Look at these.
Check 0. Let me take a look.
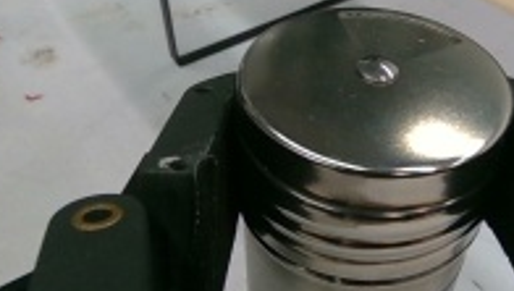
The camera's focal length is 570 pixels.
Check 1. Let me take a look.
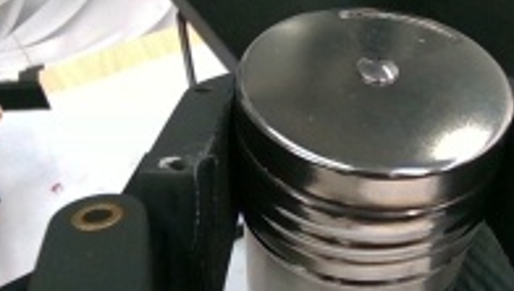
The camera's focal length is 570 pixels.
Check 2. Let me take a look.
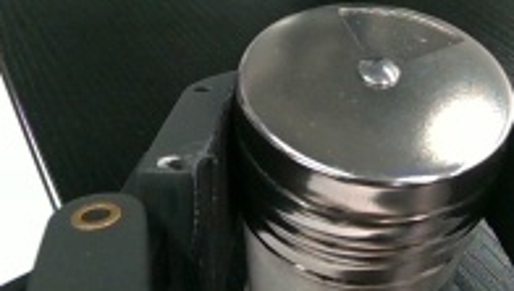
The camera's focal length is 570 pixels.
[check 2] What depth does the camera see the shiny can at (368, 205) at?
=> Around 6.3 centimeters.
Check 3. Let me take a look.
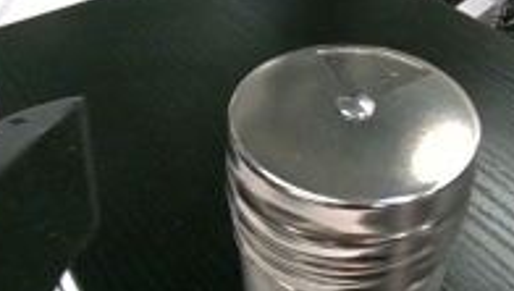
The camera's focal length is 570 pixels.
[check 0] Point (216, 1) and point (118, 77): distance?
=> Around 12.7 centimeters.
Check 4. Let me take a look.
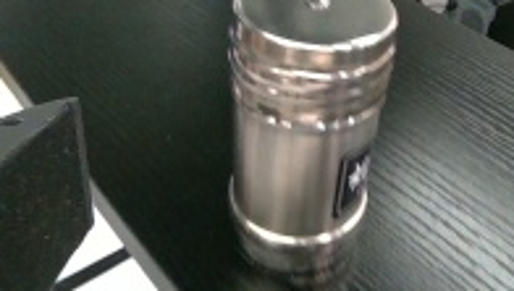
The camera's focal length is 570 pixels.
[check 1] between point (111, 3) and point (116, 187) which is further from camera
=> Point (111, 3) lies farther out.
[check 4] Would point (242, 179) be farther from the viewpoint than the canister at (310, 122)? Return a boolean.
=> True
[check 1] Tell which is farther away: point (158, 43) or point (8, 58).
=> I'd go with point (8, 58).
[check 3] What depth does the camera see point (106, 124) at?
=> About 21.5 centimeters.
